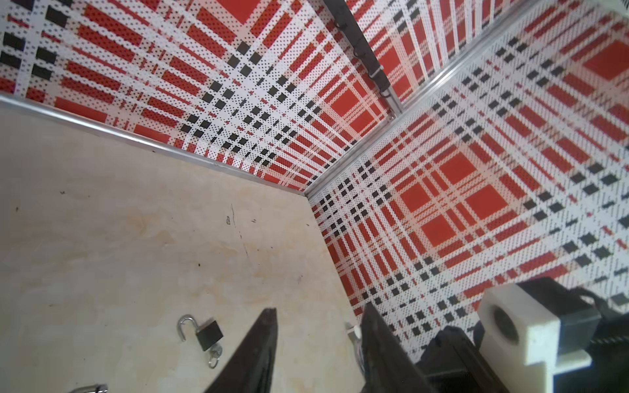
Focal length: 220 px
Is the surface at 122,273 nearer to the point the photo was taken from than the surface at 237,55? Yes
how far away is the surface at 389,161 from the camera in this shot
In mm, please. 779
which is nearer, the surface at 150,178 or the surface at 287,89 surface at 150,178
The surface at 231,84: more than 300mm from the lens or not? Yes
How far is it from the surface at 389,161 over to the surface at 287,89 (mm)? 420
